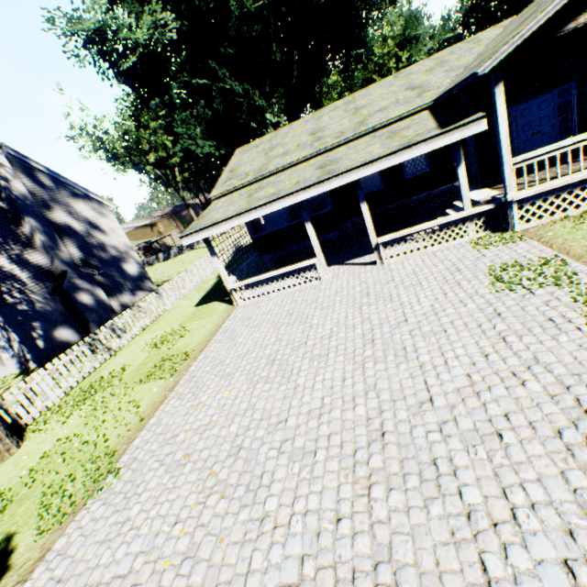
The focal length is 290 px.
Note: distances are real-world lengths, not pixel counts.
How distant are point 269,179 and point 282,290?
16.7 feet

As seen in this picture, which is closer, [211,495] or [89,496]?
[211,495]

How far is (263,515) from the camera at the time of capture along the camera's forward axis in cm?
396

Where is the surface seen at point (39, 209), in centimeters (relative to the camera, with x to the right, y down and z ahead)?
(-1469, -486, 1700)

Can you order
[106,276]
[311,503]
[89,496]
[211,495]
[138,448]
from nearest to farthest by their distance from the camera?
[311,503], [211,495], [89,496], [138,448], [106,276]

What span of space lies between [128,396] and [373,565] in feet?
25.7

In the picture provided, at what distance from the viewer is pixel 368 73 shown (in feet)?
193

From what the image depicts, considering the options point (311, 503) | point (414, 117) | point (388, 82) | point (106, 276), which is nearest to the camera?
point (311, 503)

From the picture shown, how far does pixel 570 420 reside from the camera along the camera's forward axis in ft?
11.8

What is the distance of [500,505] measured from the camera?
3.11 m

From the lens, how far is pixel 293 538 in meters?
3.57

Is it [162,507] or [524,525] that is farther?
[162,507]

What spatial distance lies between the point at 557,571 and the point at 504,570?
15.7 inches

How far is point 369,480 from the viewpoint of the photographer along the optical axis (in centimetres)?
386

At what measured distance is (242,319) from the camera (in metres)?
10.8

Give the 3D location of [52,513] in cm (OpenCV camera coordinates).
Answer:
(-445, 406, 543)

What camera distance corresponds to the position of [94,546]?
451 cm

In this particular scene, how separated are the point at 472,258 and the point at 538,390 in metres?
5.18

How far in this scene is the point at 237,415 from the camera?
6016mm

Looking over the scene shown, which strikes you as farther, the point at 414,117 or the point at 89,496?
the point at 414,117

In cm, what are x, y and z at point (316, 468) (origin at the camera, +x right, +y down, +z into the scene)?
(34, 256, 429)

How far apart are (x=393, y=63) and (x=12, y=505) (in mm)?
73599

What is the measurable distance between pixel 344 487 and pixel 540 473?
7.32 ft
